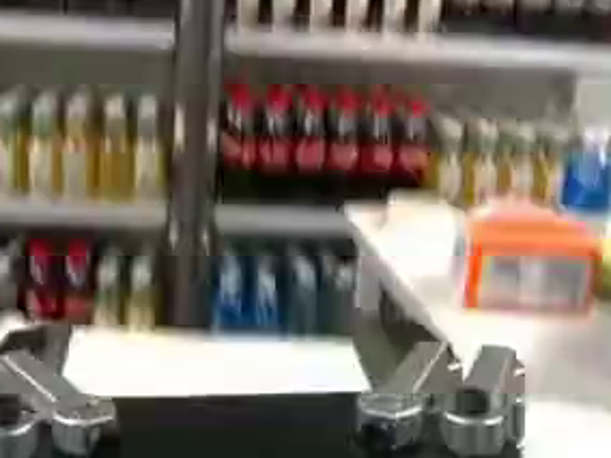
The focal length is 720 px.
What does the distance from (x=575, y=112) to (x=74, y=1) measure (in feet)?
3.30

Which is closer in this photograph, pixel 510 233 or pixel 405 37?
pixel 510 233

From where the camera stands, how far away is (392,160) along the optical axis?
3.876ft

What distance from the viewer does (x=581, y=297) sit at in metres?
0.73

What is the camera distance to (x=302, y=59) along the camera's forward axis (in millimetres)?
1383

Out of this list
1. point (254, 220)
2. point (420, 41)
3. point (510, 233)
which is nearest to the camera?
point (510, 233)

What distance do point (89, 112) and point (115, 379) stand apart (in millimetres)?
803

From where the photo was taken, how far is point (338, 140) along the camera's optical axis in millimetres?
1229

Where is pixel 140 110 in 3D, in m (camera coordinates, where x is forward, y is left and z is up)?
(1.252, 0.299, 0.213)

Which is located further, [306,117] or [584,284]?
[306,117]

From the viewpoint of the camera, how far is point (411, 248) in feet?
2.77

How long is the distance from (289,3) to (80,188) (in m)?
0.50

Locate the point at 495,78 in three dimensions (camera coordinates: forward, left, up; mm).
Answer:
(1493, -377, 306)

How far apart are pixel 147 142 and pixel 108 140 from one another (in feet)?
0.23

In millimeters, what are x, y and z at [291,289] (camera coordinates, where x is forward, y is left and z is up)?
(1199, 28, -98)

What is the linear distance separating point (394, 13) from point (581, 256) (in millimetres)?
715

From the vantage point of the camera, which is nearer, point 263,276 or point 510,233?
point 510,233

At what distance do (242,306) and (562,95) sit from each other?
812mm

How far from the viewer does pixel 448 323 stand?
2.188 ft

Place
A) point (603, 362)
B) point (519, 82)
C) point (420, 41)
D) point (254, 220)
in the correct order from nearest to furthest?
1. point (603, 362)
2. point (254, 220)
3. point (420, 41)
4. point (519, 82)

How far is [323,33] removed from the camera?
128.6 centimetres

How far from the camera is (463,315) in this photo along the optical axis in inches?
27.05

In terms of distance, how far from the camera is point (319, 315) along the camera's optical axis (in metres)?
1.20
